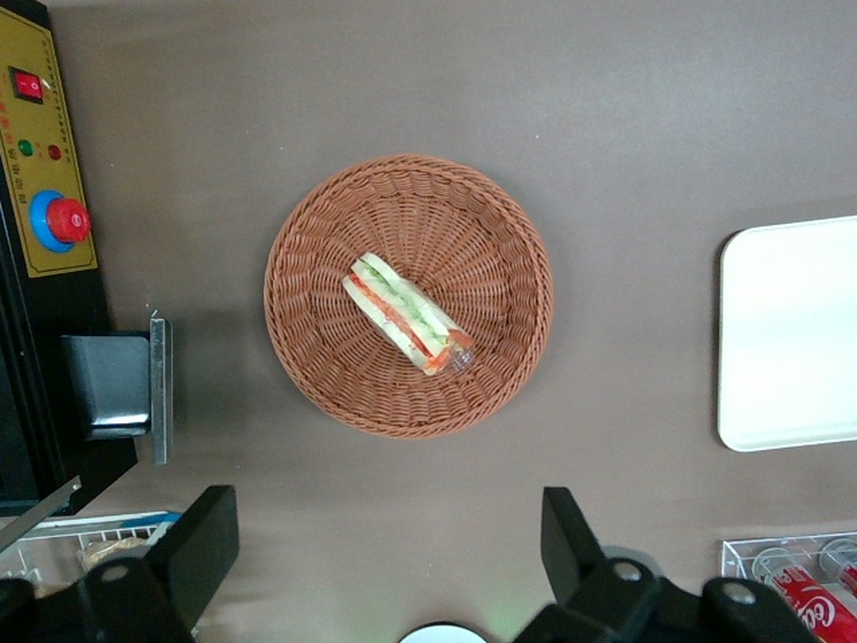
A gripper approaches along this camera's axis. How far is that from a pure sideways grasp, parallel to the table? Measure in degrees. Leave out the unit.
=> 76
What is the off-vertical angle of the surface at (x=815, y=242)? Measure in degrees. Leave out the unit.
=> 89
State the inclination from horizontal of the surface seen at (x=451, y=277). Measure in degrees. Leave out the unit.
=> 2
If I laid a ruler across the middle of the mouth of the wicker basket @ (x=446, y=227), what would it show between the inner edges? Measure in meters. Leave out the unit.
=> 0.28
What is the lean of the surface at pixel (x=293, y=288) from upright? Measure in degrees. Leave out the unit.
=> 31
